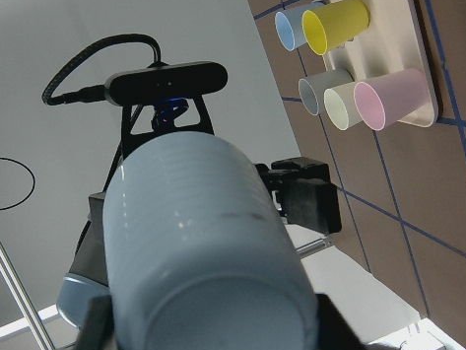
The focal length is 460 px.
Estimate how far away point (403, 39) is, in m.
0.672
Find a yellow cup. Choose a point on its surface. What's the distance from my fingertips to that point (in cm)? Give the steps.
Where the fingertips would meet: pixel (209, 316), depth ≈ 16.0 cm
Yellow cup: pixel (332, 24), depth ≈ 73.3 cm
Forward = object depth - fingertip depth = 73.3 - 16.0 = 57.3 cm
Right of the fingertips ≈ 23.9 cm
Down from the fingertips ≈ -26.2 cm
Distance = √(forward² + right² + down²) = √(57.3² + 23.9² + (-26.2)²) = 67.4 cm
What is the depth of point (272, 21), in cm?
115.3
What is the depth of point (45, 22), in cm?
223.6
